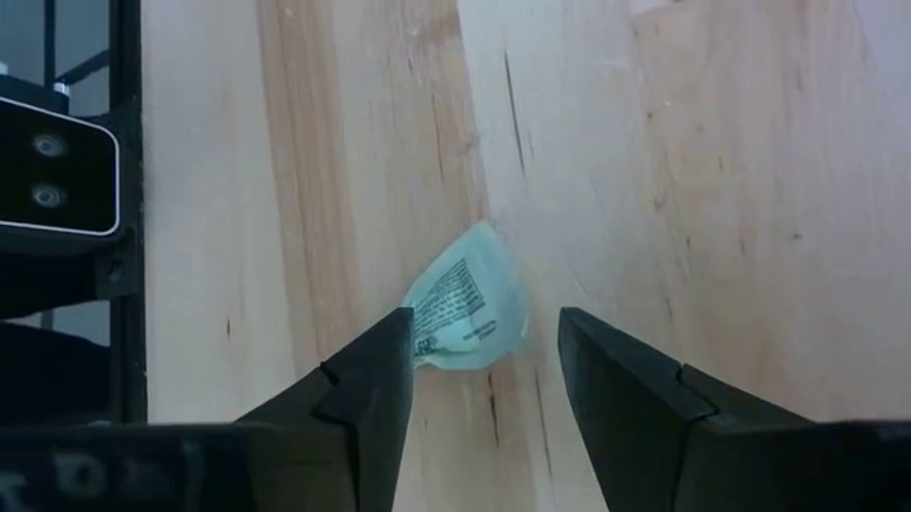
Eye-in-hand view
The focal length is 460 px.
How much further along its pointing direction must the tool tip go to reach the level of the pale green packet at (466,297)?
It's 0.012 metres.
